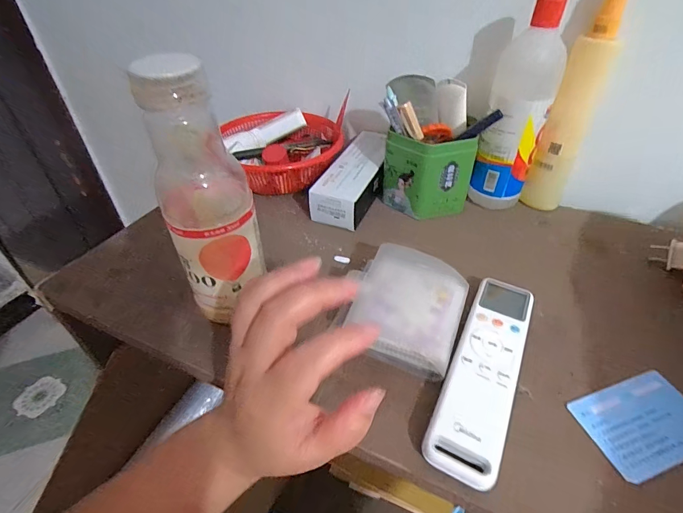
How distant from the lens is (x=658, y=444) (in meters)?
0.241

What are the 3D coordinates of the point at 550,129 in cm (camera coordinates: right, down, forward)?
(22.2, -13.6, 39.0)

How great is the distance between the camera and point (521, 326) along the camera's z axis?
11.60 inches

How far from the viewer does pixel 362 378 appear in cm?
28.2

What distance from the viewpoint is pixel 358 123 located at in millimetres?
529

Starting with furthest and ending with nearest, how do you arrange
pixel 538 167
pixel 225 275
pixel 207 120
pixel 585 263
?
pixel 538 167 → pixel 585 263 → pixel 225 275 → pixel 207 120

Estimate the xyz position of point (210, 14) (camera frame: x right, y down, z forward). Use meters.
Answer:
(-0.178, -0.329, 0.498)

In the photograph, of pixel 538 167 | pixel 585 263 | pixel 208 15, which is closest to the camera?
pixel 585 263

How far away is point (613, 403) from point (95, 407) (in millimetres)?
506

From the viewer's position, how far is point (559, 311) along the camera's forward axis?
32.3cm

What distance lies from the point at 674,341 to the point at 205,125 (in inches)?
15.27

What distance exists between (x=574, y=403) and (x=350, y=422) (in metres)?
0.177

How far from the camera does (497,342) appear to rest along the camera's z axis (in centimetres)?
28.4

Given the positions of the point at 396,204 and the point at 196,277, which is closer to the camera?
the point at 196,277

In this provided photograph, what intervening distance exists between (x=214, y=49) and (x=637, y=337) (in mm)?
587

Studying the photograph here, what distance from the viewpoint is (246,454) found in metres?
0.205

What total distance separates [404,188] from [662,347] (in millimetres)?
267

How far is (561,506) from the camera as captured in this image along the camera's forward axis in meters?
0.221

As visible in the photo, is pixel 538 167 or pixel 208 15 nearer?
pixel 538 167

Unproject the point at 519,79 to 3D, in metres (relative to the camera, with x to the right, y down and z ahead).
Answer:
(0.173, -0.172, 0.355)

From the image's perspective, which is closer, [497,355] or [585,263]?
[497,355]

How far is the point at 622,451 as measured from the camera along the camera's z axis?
238mm

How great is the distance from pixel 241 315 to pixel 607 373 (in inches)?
10.86
